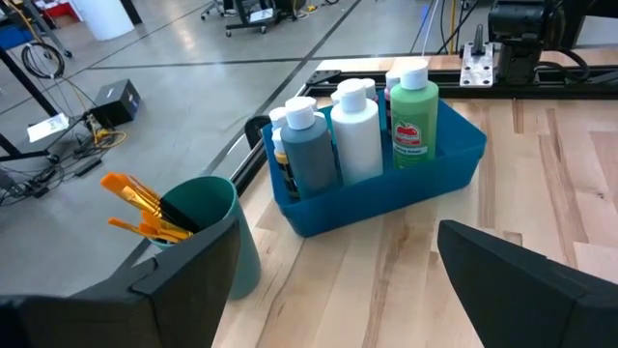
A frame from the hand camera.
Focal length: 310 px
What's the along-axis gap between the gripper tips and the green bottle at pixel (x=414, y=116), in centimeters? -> About 23.0 centimeters.
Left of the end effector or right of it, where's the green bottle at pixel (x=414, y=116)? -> Right!
